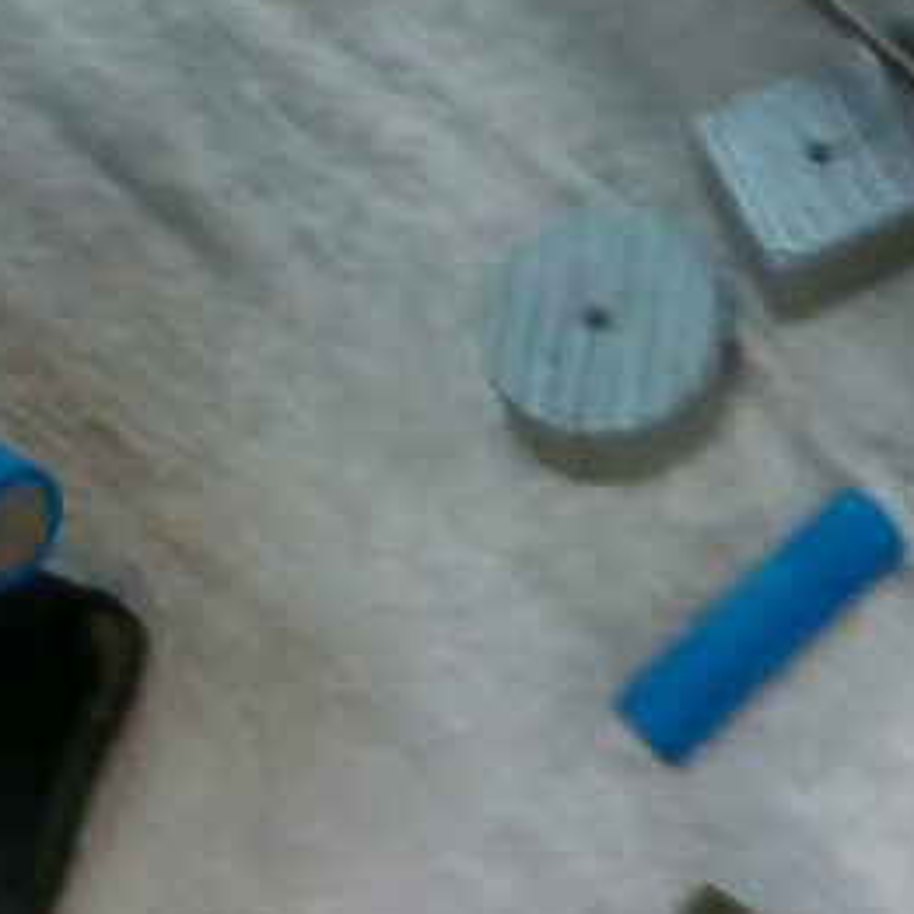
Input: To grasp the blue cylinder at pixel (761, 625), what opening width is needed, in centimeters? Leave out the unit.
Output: 1.7
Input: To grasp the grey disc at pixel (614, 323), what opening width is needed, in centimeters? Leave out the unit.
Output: 4.6
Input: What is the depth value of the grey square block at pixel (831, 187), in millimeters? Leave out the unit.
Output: 423
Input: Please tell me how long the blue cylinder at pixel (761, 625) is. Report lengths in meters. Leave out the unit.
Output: 0.064
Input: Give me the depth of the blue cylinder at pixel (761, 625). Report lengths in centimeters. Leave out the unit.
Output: 40.8
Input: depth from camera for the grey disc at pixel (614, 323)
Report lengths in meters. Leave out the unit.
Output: 0.419
